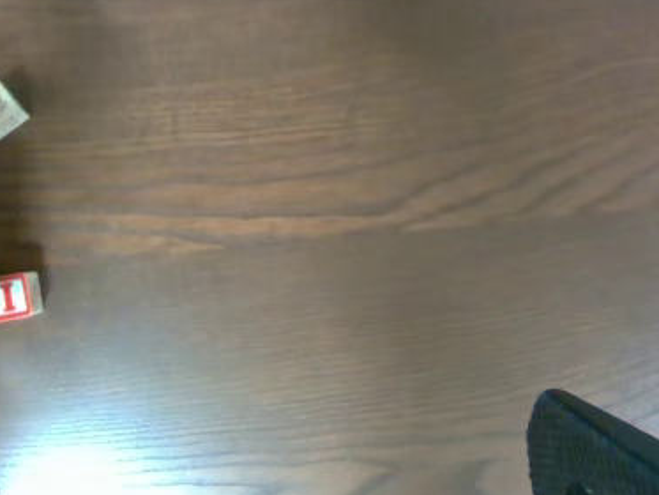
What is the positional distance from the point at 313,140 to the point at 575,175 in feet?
0.702

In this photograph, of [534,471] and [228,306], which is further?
[228,306]

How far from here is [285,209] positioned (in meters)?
0.439

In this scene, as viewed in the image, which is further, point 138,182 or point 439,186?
point 439,186

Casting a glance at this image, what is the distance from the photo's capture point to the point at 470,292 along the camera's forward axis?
1.539 ft

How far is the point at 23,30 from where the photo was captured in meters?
0.399

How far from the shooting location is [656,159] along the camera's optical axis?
507 mm

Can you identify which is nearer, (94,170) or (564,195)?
(94,170)

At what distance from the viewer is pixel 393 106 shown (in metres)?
0.460

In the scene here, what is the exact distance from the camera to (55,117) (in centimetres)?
40.3

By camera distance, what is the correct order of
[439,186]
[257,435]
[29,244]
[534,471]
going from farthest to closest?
[439,186] → [257,435] → [29,244] → [534,471]

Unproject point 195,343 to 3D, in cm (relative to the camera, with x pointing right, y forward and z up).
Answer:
(-10.0, 42.1, -7.2)

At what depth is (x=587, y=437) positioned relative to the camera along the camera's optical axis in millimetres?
84

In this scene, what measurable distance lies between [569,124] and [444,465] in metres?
0.288

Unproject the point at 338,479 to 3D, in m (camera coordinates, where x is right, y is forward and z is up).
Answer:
(0.005, 0.442, -0.174)

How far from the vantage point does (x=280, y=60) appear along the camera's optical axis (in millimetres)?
442

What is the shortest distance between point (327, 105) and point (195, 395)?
24.3cm

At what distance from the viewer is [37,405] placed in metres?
0.395

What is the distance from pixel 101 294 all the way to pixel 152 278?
0.129 ft

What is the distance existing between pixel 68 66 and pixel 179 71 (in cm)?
8.4

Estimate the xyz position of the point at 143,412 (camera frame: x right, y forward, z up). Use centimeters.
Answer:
(-13.7, 41.2, -12.2)

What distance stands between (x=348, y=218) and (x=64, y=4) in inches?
10.76

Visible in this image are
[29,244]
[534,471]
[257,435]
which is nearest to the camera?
[534,471]
